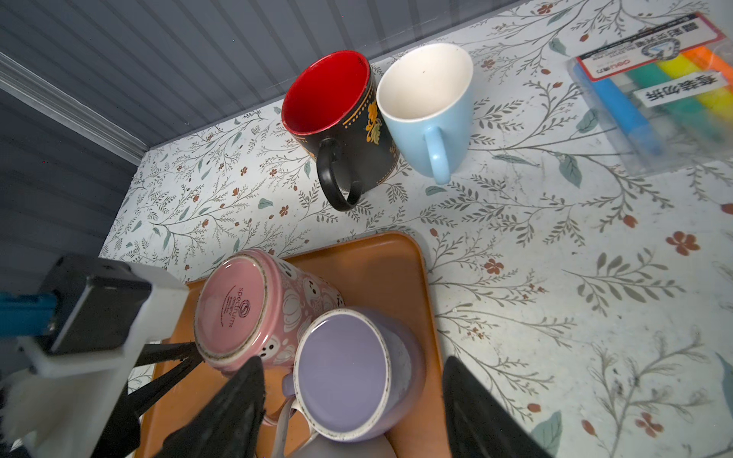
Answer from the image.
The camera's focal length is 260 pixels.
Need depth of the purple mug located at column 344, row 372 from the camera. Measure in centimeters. 17.3 cm
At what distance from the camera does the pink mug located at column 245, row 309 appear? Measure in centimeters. 19.2 cm
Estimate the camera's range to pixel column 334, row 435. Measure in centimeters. 16.0 cm
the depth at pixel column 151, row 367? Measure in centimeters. 37.2 cm
